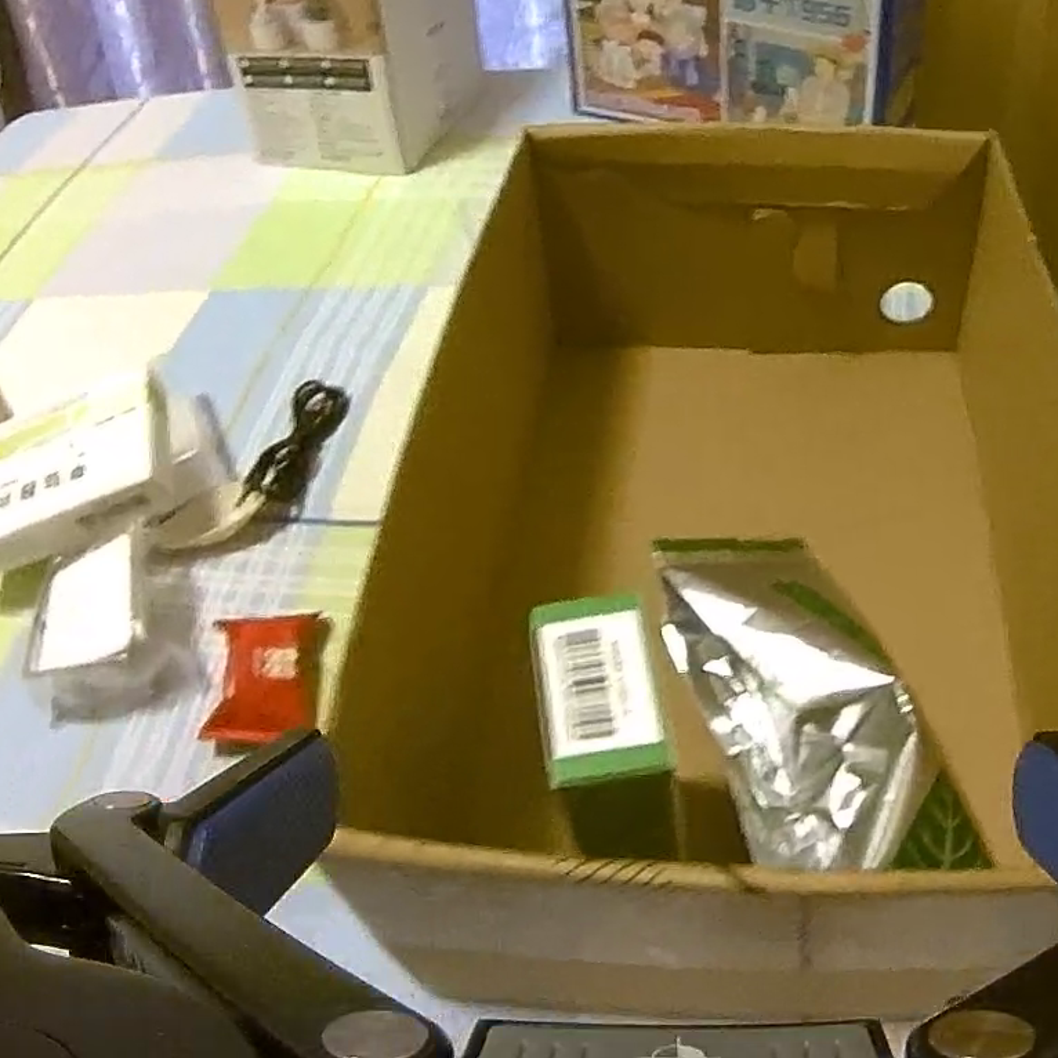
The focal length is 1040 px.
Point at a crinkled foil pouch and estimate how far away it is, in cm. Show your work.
Location: (797, 712)
Edge pixels: (710, 732), (890, 660)
Span in the image = √((890 - 710)² + (732 - 660)²) = 194 px
Actual span ≈ 6.5 cm
Depth = focal length × actual span / span in the image = 1040 × 6.5 / 194 = 34.8 cm
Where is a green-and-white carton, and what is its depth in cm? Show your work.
Location: (604, 689)
Edge pixels: (545, 738), (661, 722)
Span in the image = √((661 - 545)² + (738 - 722)²) = 117 px
Actual span ≈ 2.9 cm
Depth = focal length × actual span / span in the image = 1040 × 2.9 / 117 = 25.8 cm
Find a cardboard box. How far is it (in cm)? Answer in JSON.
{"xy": [761, 419], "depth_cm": 48.8}
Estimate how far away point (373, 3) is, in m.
0.561
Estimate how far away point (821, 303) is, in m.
0.495
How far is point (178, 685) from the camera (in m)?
0.402
